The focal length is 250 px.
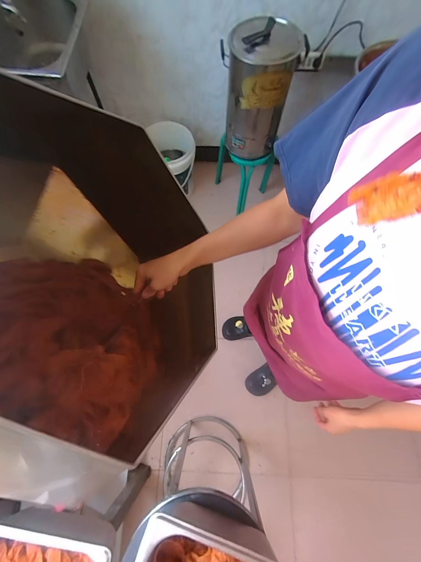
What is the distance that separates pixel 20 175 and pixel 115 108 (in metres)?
1.117

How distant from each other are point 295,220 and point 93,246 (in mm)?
491

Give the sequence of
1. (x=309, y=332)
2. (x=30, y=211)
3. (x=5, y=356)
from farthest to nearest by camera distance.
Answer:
(x=30, y=211)
(x=5, y=356)
(x=309, y=332)

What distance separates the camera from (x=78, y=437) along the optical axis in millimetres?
352

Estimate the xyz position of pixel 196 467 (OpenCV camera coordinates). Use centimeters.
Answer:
(-6.2, 83.0, 109.4)

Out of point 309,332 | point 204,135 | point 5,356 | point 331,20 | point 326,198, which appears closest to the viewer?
point 326,198

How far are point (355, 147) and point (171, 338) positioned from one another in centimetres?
54.1

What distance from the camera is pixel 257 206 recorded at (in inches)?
16.59

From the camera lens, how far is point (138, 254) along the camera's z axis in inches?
27.49

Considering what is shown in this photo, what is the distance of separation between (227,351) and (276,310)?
868 millimetres

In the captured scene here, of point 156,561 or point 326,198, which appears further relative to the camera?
point 156,561

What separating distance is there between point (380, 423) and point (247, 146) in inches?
41.37

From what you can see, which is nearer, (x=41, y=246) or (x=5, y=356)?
(x=5, y=356)

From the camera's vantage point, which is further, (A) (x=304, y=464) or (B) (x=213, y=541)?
(A) (x=304, y=464)

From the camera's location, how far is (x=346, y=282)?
0.850 ft

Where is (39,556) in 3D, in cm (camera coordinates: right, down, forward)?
(-38.9, 62.5, 55.8)

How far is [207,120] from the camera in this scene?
130.2 centimetres

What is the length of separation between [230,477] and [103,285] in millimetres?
1044

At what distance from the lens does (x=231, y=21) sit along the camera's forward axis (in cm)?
89.9

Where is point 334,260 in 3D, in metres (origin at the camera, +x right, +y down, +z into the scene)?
(0.134, -0.022, 0.265)

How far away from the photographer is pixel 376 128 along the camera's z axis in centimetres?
22.1

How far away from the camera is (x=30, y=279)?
18.75 inches

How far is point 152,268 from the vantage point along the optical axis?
1.394ft
